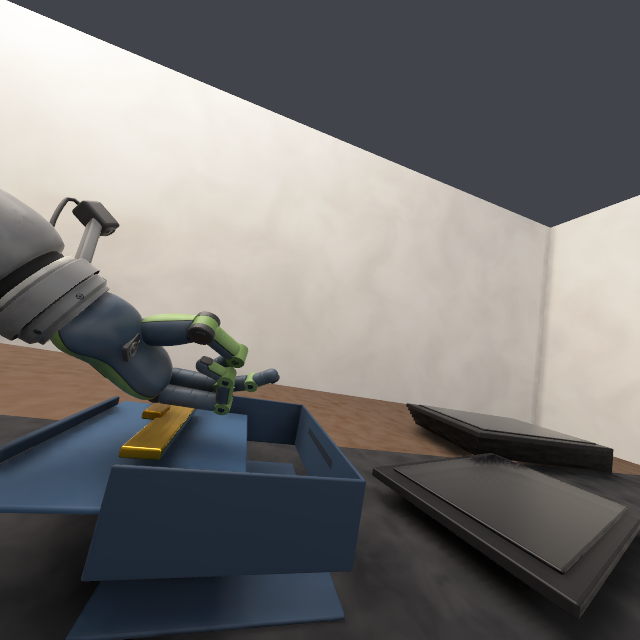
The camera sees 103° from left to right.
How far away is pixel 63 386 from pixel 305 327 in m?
0.966

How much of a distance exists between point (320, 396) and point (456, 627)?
0.915m

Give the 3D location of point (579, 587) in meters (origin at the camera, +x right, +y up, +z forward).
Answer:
(0.197, -0.203, 0.194)

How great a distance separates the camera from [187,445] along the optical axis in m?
0.238

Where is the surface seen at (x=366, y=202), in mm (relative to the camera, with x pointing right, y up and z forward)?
(283, 715, 1552)

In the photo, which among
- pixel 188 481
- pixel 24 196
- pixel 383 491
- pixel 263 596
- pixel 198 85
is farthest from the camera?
pixel 198 85

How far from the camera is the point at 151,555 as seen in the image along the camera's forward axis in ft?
0.477

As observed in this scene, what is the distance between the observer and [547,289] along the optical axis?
189.6cm

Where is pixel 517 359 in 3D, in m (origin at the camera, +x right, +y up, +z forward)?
(1.384, -0.277, 1.787)

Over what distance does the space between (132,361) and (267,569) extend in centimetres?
17.6

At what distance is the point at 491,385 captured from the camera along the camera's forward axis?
1.710m

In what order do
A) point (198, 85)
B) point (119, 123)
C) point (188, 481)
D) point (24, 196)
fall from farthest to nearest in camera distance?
point (198, 85), point (119, 123), point (24, 196), point (188, 481)

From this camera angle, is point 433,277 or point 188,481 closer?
point 188,481

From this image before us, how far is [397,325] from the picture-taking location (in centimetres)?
155.0

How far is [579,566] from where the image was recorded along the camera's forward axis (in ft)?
0.717

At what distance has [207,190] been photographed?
130.8cm

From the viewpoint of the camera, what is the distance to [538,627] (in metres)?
0.195

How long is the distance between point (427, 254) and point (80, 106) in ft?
6.387

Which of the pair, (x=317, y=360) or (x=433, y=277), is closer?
(x=317, y=360)

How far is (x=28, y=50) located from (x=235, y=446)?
6.615ft

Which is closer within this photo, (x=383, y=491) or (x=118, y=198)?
(x=383, y=491)

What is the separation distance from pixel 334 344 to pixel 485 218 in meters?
1.429

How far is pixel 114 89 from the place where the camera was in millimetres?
1225
